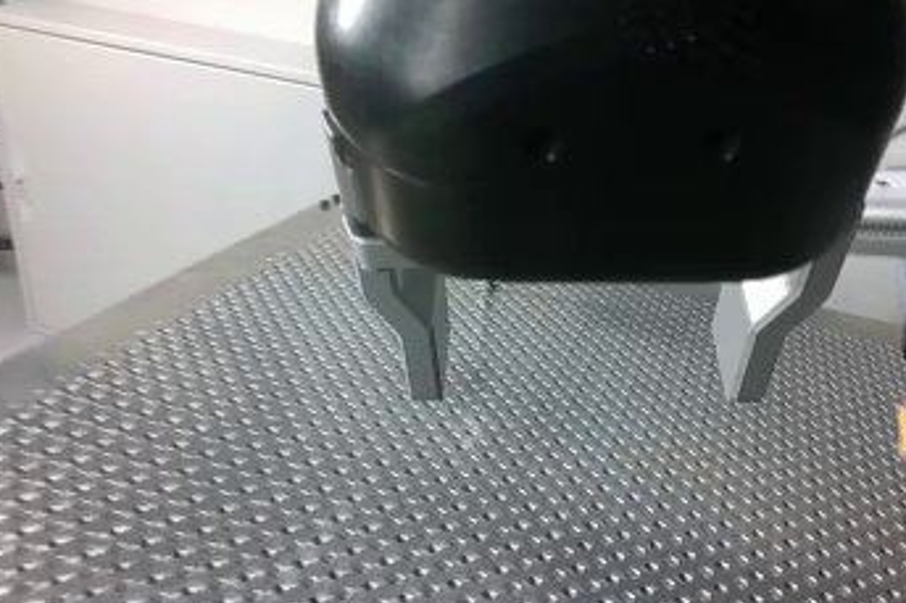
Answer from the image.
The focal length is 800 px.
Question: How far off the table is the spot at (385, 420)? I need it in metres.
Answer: Roughly 0.000 meters.

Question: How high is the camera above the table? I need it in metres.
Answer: Roughly 0.319 meters.

